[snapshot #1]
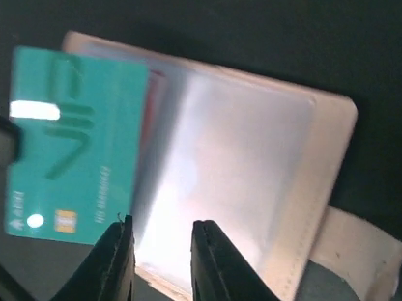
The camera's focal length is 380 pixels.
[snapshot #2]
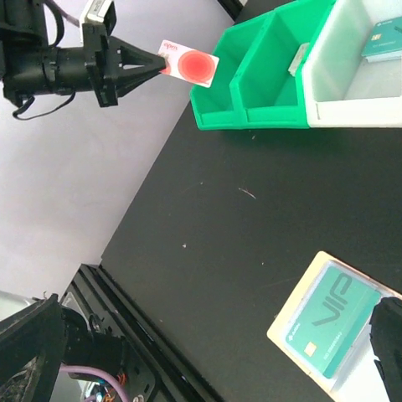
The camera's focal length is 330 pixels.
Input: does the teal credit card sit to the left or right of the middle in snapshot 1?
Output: left
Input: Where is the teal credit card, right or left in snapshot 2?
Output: right
